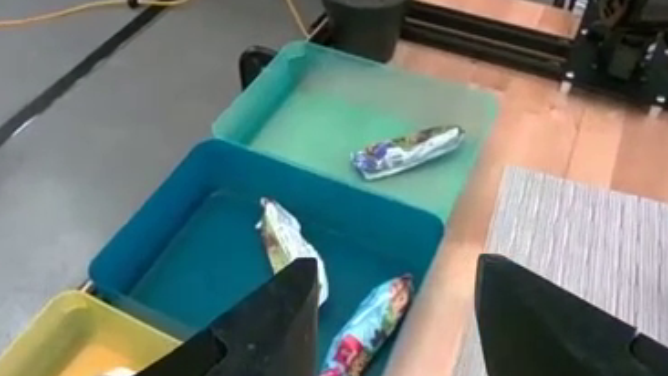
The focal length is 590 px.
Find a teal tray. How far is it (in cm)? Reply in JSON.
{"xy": [329, 103], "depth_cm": 72.6}
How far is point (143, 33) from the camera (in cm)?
239.7
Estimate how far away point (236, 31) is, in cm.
240.5
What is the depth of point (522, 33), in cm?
80.6
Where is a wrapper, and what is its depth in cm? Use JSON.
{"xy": [386, 157], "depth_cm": 63.9}
